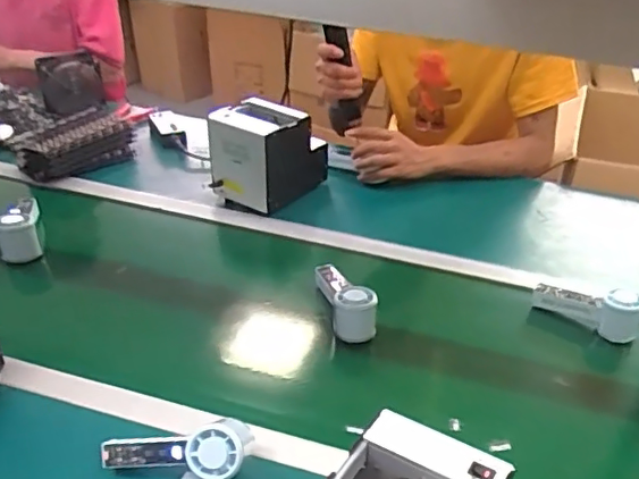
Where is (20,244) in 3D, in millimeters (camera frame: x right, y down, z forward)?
(-446, 16, 1004)

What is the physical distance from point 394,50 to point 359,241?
0.54 m

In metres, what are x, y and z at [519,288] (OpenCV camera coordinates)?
(0.307, 0.078, 0.946)

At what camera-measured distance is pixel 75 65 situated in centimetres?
145.5

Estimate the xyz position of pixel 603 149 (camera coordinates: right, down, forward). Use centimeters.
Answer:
(76.6, -23.3, 170.4)

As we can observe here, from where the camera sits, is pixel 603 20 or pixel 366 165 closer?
pixel 603 20

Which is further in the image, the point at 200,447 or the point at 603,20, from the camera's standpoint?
the point at 200,447

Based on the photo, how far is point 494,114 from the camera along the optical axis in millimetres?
1357

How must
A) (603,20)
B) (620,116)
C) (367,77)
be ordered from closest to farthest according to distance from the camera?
(603,20) → (367,77) → (620,116)

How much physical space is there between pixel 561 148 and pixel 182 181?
820 mm

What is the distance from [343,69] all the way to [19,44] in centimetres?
97.6

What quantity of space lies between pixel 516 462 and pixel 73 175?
941mm

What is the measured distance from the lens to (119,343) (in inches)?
41.68

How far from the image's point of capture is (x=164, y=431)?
28.02 inches

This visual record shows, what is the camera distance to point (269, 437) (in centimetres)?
70.6

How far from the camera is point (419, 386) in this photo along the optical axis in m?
0.83

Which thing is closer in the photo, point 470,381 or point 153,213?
point 470,381

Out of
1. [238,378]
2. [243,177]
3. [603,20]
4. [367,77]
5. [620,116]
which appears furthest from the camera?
[620,116]

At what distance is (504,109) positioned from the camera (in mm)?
1339

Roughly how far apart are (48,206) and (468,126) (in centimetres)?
85.2

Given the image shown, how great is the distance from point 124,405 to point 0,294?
0.45 meters

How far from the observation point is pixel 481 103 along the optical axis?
53.23 inches

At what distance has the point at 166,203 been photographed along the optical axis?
3.830 feet
